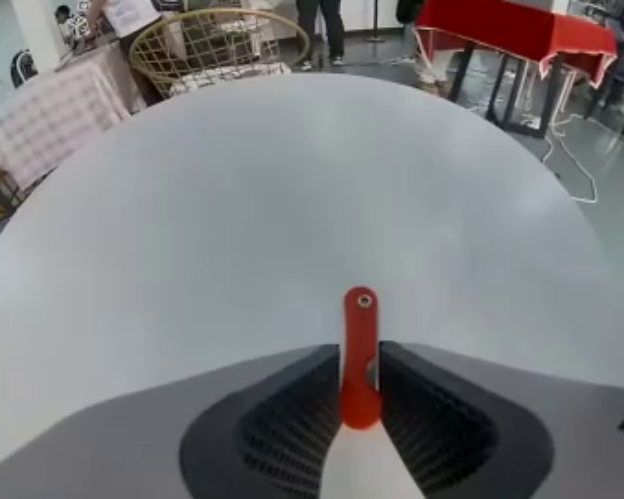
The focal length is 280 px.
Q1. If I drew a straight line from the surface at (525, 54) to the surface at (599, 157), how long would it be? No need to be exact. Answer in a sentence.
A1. The actual distance between the surface at (525, 54) and the surface at (599, 157) is close to 92 cm.

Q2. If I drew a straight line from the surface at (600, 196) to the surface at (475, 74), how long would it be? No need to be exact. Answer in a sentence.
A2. The actual distance between the surface at (600, 196) and the surface at (475, 74) is close to 156 cm.

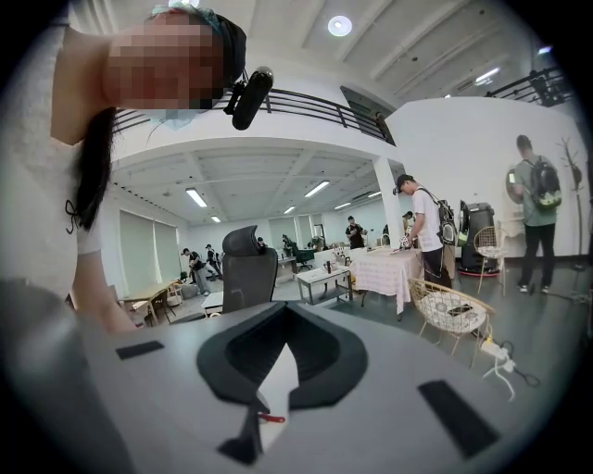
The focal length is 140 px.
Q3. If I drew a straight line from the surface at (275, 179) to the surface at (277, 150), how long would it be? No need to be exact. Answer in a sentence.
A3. The actual distance between the surface at (275, 179) and the surface at (277, 150) is close to 111 cm.

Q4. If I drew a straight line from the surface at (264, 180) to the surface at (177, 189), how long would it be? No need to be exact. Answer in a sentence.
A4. The actual distance between the surface at (264, 180) and the surface at (177, 189) is close to 206 cm.

